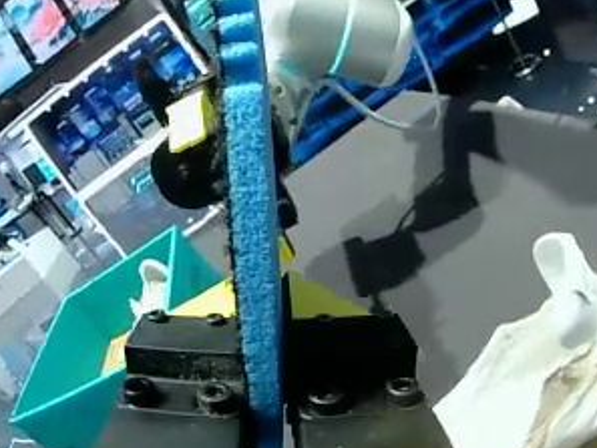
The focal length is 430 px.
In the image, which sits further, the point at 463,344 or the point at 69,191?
the point at 69,191

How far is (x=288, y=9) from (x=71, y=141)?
602.5cm

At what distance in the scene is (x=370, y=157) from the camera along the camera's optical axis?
872 mm

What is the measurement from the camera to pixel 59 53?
16.747ft

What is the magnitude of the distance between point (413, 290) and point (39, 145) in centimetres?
633.0

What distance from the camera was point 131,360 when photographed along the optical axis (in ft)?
0.259

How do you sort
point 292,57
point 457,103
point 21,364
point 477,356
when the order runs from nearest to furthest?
point 477,356
point 292,57
point 457,103
point 21,364

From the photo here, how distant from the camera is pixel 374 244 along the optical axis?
0.634 meters

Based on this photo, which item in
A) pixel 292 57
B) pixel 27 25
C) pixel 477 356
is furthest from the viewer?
pixel 27 25

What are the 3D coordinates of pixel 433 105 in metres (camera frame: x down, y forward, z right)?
(-0.254, 0.887, 0.302)

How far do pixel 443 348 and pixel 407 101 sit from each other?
2.410ft

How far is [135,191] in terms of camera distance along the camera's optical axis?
559.0cm

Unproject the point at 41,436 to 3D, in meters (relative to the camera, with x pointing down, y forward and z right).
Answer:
(0.323, 0.461, -0.342)

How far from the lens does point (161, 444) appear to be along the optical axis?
6.1cm

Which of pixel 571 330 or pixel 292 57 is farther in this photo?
pixel 292 57

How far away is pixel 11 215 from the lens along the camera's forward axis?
5.274 metres

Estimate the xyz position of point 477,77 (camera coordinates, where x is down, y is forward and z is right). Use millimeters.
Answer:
(-977, 2684, 1277)

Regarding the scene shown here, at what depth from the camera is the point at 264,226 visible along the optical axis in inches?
2.66

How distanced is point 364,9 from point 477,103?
0.431 metres

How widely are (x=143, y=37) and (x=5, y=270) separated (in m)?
3.628

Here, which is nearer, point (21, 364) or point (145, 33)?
point (21, 364)

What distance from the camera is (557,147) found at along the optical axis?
0.516 metres

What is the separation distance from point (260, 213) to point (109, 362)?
2.714 ft
